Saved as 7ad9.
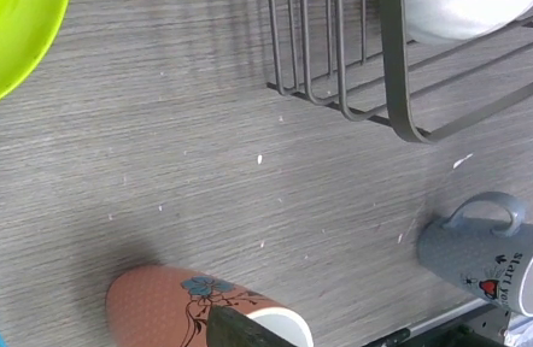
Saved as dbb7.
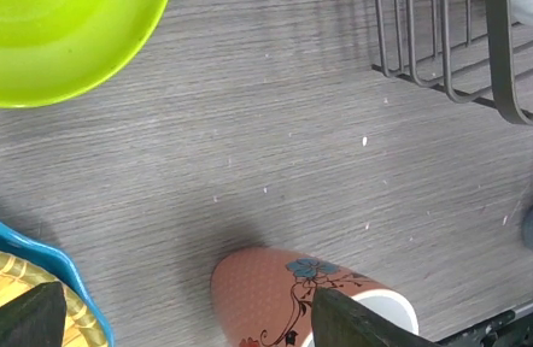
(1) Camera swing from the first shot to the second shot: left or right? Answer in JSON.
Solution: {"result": "left"}
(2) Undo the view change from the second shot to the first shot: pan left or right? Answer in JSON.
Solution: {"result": "left"}
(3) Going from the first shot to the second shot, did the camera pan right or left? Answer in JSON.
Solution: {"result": "left"}
